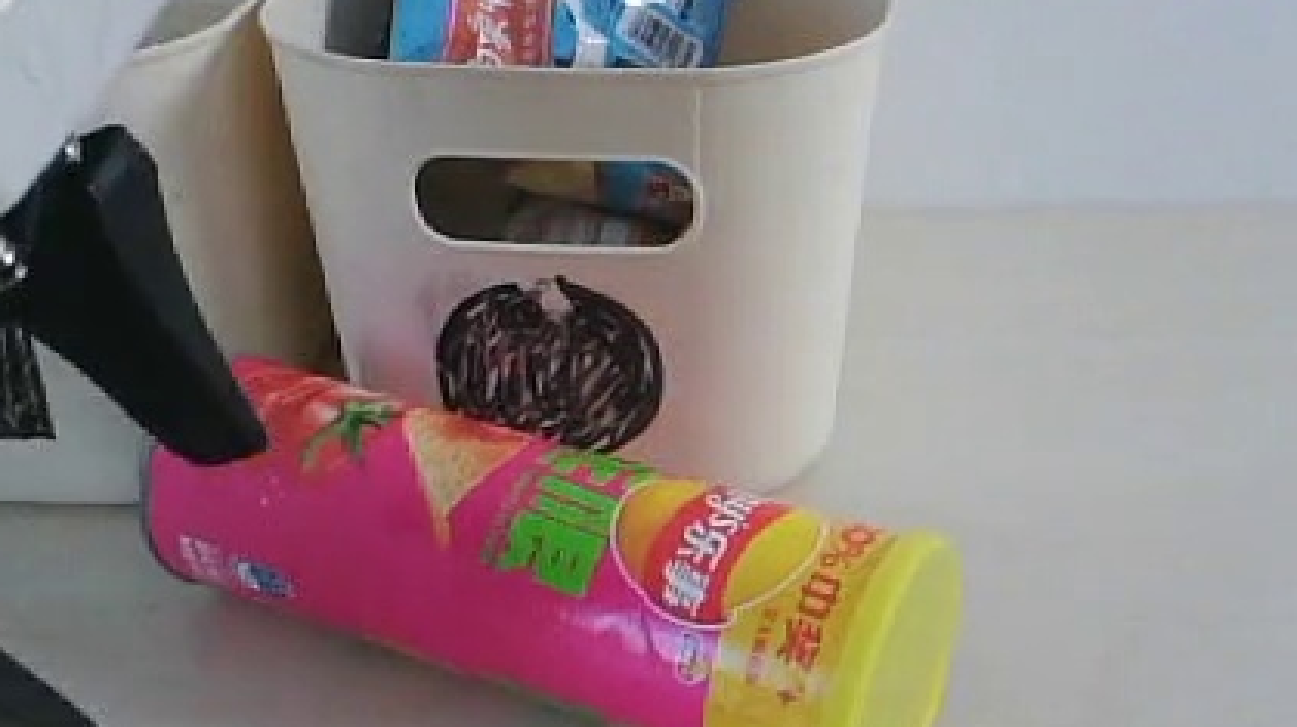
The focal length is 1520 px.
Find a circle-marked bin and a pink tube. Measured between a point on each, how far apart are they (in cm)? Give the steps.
Circle-marked bin: at (787, 202), depth: about 41.3 cm
Pink tube: at (527, 570), depth: about 37.4 cm
Gap in the image plane: about 11.9 cm
Depth gap = 41.3 - 37.4 = 3.9 cm
Straight-line distance = sqrt(gap in the image plane^2 + depth gap^2) = sqrt(11.9^2 + 3.9^2) = 12.5 cm
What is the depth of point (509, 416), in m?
0.46
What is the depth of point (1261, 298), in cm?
59.6
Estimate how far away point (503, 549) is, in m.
0.38
